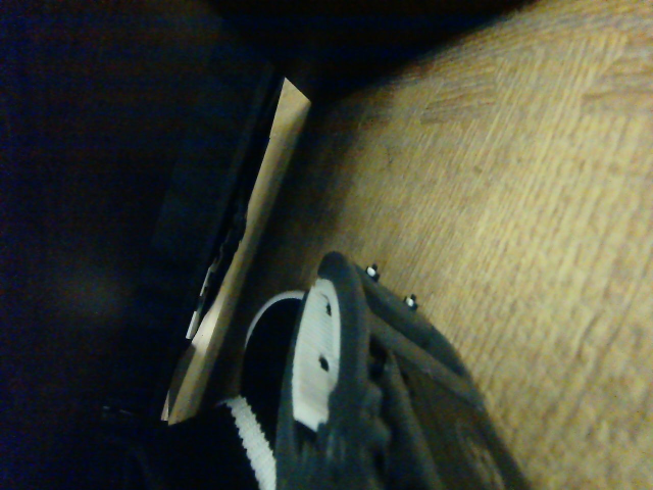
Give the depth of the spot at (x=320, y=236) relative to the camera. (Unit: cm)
16.2
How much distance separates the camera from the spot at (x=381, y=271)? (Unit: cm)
10.7
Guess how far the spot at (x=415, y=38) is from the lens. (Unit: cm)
13.4
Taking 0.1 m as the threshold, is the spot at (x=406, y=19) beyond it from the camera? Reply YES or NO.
YES
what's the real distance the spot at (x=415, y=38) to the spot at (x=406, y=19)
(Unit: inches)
0.4
